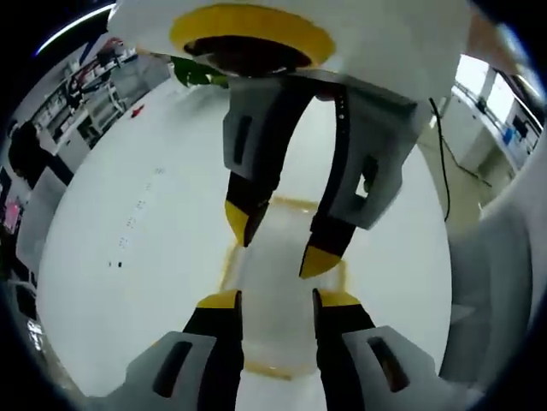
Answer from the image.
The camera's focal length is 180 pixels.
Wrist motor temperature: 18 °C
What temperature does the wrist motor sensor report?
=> The wrist motor sensor reports 18 °C.
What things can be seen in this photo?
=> Yellow-tipped gripper fingers, a white table, a black cable, a person in dark clothes, shelves
Please compute the straight-line distance between the white worktop at (128,257) and the spot at pixel (351,172). (Unit: inches) Roughly is fine.
=> Approx. 14 inches
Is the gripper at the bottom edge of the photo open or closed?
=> Open
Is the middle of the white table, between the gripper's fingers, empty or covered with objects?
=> Empty, apart from yellowish markings
For my depth test, please say which of the white worktop at (128,257) and the spot at pixel (365,213) is the farther object.
=> The white worktop at (128,257)
the depth at the spot at pixel (199,68) in inches? Roughly is fine.
=> Approx. 14 inches
